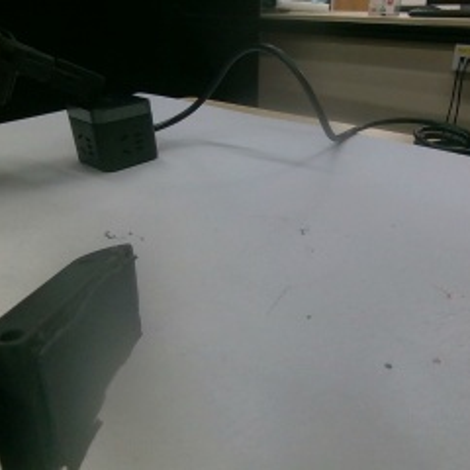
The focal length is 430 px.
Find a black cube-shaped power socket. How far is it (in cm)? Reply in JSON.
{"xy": [114, 134], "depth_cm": 37.3}
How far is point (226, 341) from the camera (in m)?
0.197
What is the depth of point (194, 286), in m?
0.234
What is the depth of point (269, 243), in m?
0.274
